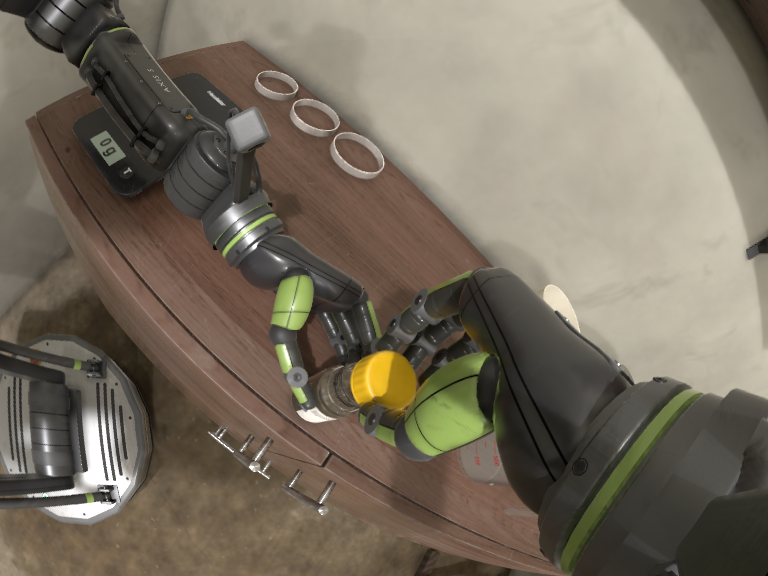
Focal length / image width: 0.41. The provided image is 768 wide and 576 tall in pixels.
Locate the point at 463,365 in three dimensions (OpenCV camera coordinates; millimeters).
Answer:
(26, 25, 98)

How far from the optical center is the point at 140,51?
0.181 meters

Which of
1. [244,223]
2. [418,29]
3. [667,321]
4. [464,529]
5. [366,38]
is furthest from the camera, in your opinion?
[667,321]

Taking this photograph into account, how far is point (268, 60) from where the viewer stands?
47.9 cm

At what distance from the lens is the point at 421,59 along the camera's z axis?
0.391 metres

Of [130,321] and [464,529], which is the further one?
[130,321]

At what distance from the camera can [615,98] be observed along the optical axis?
0.971 ft

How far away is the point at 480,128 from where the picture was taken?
16.80 inches

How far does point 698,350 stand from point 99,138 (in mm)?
1070

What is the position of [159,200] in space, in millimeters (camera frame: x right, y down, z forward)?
(-248, -97, 281)

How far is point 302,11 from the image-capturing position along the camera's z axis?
39.4cm

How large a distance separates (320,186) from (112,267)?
0.286m

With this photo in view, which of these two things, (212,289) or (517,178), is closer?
(212,289)

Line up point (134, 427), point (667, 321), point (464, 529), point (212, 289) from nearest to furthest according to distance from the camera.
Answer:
point (212, 289), point (464, 529), point (667, 321), point (134, 427)

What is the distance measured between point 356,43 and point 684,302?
741mm

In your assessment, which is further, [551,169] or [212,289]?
[551,169]

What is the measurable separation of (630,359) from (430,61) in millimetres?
704

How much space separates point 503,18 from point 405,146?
0.271 m

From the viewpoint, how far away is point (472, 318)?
118mm

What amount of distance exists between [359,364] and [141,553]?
1164 millimetres

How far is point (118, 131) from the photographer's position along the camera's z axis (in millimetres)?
253

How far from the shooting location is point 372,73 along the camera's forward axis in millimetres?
437

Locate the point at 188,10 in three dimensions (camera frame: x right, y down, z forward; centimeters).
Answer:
(-46.9, -66.5, 44.5)
